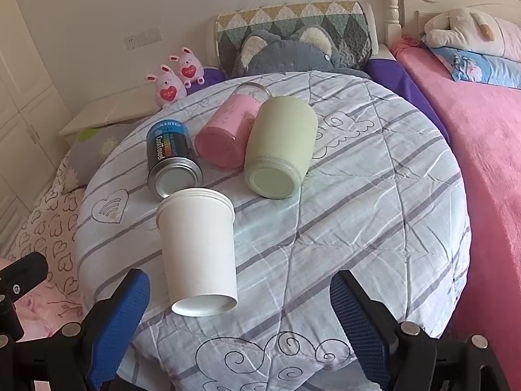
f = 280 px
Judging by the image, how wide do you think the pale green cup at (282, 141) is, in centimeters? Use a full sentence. In reality, the pale green cup at (282, 141) is 6.8 cm wide.
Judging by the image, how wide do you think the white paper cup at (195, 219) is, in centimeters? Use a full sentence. In reality, the white paper cup at (195, 219) is 5.9 cm wide.
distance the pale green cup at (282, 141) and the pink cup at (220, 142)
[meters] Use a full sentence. From the pale green cup at (282, 141) to the pink cup at (220, 142) it is 0.085 m.
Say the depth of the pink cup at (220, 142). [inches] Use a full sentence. The pink cup at (220, 142) sits 12.7 in from the camera.
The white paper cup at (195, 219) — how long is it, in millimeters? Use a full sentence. The actual length of the white paper cup at (195, 219) is close to 109 mm.
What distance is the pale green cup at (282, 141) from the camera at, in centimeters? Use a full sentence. Along the camera's viewing axis, the pale green cup at (282, 141) is 26.9 cm out.
